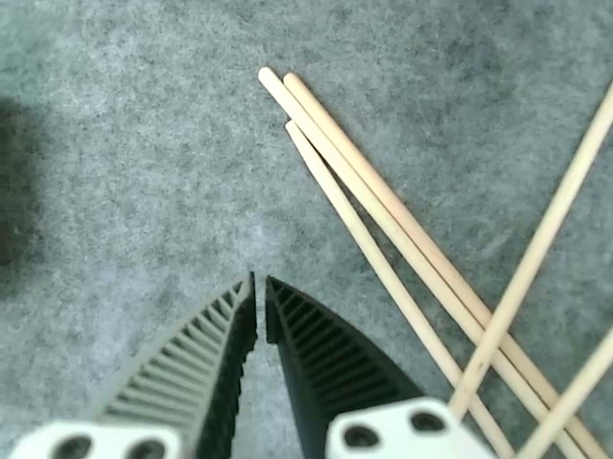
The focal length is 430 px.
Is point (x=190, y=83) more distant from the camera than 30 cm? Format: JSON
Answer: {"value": false}
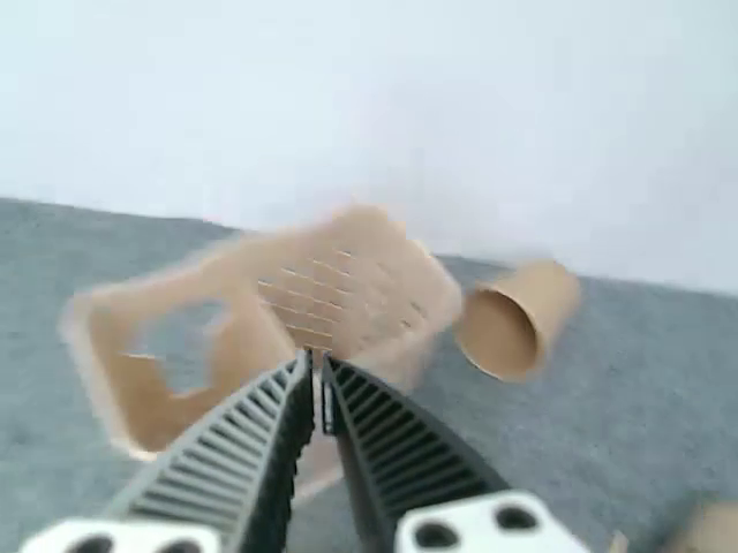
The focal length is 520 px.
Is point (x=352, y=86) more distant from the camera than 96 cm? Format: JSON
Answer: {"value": false}
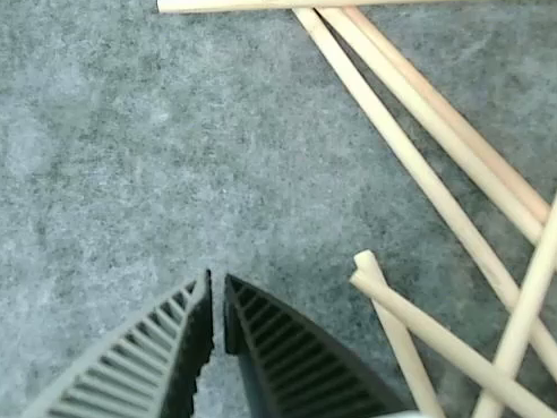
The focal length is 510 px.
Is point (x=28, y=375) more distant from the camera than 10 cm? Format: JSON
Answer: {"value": true}
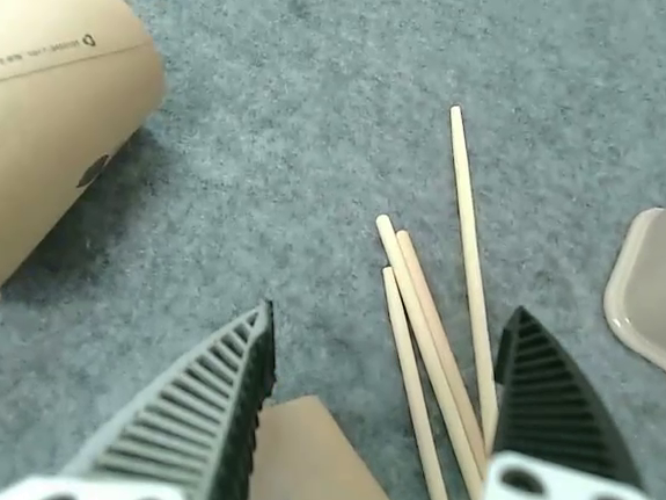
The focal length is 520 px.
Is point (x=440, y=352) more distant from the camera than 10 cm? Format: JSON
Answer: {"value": true}
